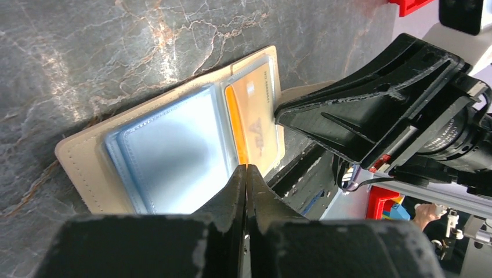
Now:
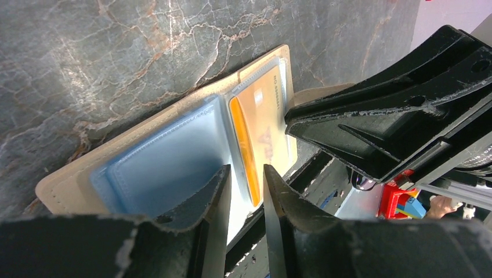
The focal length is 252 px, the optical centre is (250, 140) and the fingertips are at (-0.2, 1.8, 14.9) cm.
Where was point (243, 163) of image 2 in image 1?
[236, 148]
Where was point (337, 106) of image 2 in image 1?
[319, 97]
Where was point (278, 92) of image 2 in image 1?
[268, 87]
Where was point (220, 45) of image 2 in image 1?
[215, 41]
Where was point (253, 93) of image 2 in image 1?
[246, 84]
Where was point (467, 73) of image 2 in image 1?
[419, 63]
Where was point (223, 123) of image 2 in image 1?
[218, 109]
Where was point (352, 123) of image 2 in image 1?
[333, 111]
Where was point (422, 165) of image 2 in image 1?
[397, 149]
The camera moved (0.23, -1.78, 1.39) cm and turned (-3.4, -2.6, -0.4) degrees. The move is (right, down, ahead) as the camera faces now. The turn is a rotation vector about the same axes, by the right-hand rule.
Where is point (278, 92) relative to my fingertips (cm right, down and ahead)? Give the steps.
Same point in image 1: (268, 87)
Lens distortion: small
Corrected for the turn = (268, 87) rotated by (3.4, 2.6, 0.4) degrees = (280, 71)
Parallax in y = 71 - 92 = -21 px
Pixels from centre = 71 - 140 = -69 px
Depth = (focal length * move down - pixels from centre * move ahead) / parallax = (252 * (-1.78) - (-69) * 1.39) / (-21) = (-448.56 - (-95.91)) / (-21) = -352.65 / (-21) = 16.8 cm
Right of the camera = (x - centre x) * depth / focal length = (278 - 250) * 16.8 / 252 = 1.9 cm
Down from the camera = (y - centre y) * depth / focal length = (92 - 140) * 16.8 / 252 = -3.2 cm
From the fingertips = (right, down, depth) - fingertips = (1.9, -3.2, 16.8) - (-0.2, 1.8, 14.9) = (2.1, -5.0, 1.9) cm
Between the fingers? no
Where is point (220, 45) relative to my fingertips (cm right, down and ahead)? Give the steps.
Same point in image 1: (215, 41)
Lens distortion: small
Corrected for the turn = (215, 41) rotated by (3.4, 2.6, 0.4) degrees = (227, 24)
Parallax in y = 24 - 45 = -21 px
Pixels from centre = 24 - 140 = -116 px
Depth = (focal length * move down - pixels from centre * move ahead) / parallax = (252 * (-1.78) - (-116) * 1.39) / (-21) = (-448.56 - (-161.24)) / (-21) = -287.32 / (-21) = 13.7 cm
Right of the camera = (x - centre x) * depth / focal length = (220 - 250) * 13.7 / 252 = -1.6 cm
Down from the camera = (y - centre y) * depth / focal length = (45 - 140) * 13.7 / 252 = -5.2 cm
From the fingertips = (right, down, depth) - fingertips = (-1.6, -5.2, 13.7) - (-0.2, 1.8, 14.9) = (-1.4, -7.0, -1.2) cm
Between the fingers? no
